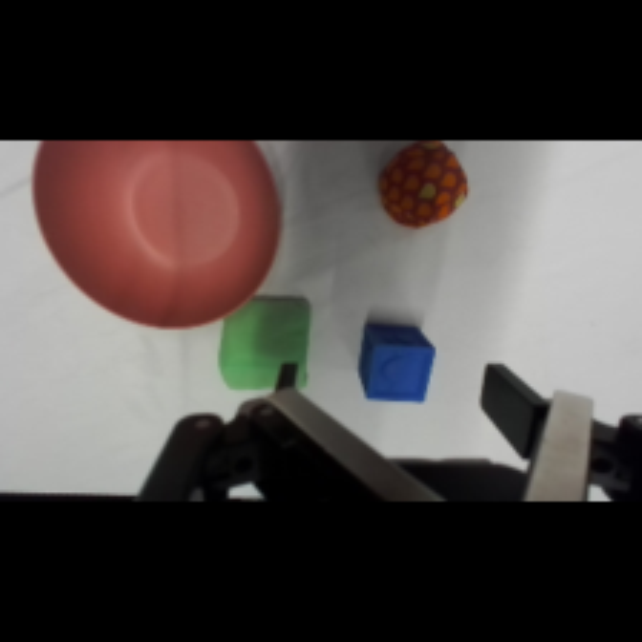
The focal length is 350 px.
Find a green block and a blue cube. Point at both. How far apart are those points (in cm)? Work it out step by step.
Green block: pixel (265, 342), depth ≈ 31.1 cm
Blue cube: pixel (396, 359), depth ≈ 30.5 cm
Offset in the image plane ≈ 11.8 cm
Depth offset = 31.1 − 30.5 = 0.6 cm
Straight-line distance = √(offset in the image plane² + depth offset²) = √(11.8² + 0.6²) = 11.8 cm
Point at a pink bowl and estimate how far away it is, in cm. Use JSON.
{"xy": [156, 230], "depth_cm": 30.9}
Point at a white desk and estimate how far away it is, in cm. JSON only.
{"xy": [574, 259], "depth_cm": 33.8}
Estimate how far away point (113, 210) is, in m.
0.294
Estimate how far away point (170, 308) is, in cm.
29.6
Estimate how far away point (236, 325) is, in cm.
31.3
